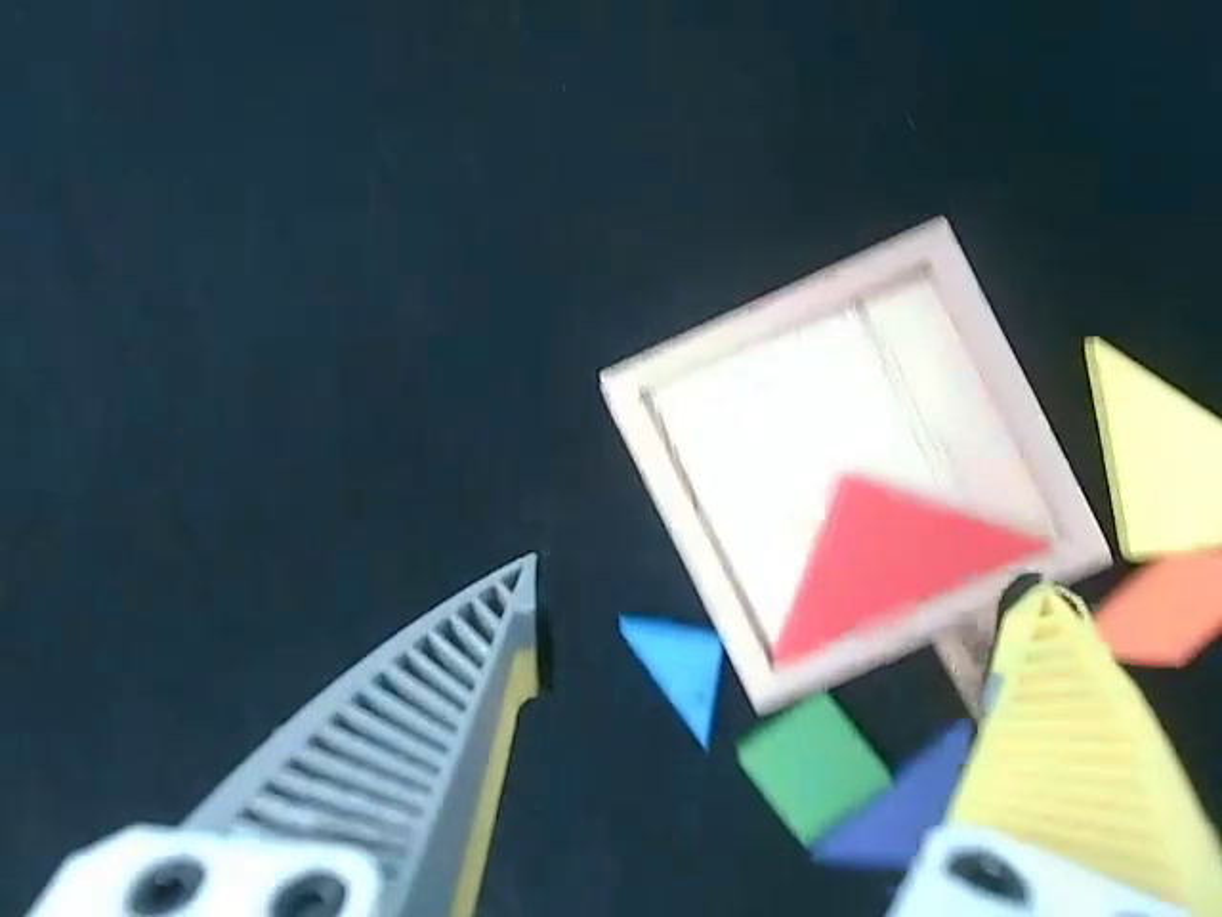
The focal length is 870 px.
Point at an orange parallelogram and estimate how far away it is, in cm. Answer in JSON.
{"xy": [1167, 614], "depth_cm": 27.4}
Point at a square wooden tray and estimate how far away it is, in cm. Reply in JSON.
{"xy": [755, 413], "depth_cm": 28.3}
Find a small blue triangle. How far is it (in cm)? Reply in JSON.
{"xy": [678, 669], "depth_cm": 28.1}
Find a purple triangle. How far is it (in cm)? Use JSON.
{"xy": [905, 805], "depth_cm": 27.6}
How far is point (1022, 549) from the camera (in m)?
0.272
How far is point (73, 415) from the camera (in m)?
0.307
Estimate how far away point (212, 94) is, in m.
0.303
